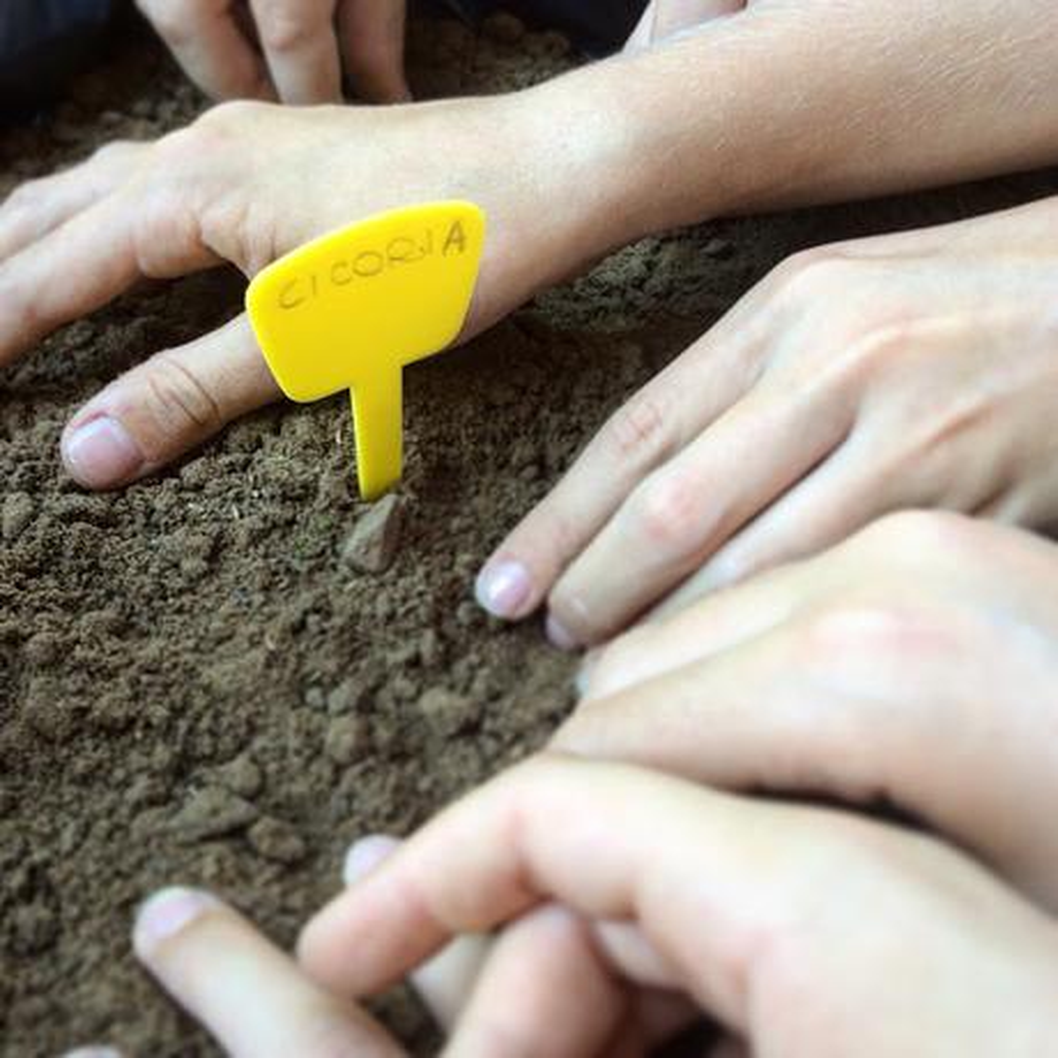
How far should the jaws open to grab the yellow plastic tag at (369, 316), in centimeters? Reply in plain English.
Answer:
I'd say 5.8cm.
